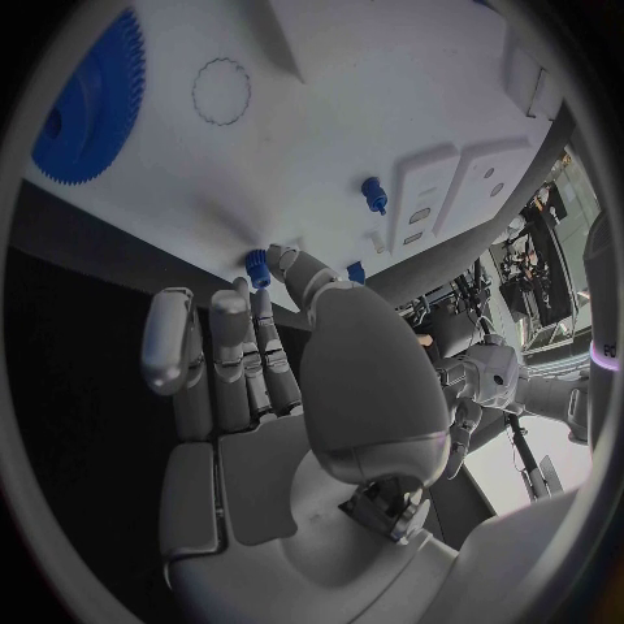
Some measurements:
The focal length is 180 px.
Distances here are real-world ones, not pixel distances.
distance from pixel (180,278) to pixel (189,274) = 1 centimetre
direct distance pixel (229,225)–pixel (267,165) = 4 centimetres
pixel (189,274) depth (from camera) = 12 centimetres
